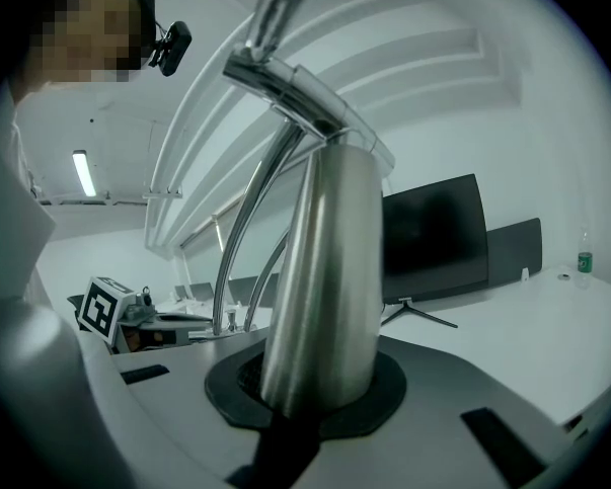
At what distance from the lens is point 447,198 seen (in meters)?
0.34

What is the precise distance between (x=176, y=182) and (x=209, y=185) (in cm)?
31.6

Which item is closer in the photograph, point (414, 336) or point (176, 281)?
point (414, 336)

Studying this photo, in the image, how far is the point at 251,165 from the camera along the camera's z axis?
109.4 cm

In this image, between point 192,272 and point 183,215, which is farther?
point 192,272

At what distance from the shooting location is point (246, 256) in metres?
1.48

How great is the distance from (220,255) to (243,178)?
1.04 metres

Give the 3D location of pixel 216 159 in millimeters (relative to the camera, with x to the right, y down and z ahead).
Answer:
(-743, -705, 1079)

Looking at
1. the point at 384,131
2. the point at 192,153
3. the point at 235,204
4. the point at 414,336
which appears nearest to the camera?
the point at 414,336

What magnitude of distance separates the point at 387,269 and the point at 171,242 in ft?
11.69

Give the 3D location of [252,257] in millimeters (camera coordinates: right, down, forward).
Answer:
(-506, 126, 1429)

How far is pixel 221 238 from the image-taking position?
1.71m

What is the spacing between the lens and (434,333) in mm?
351

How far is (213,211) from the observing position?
1.64 metres

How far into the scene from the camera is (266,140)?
919 mm

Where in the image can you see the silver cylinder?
(324, 281)

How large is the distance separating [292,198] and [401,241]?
0.86 metres

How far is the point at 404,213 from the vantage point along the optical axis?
409mm
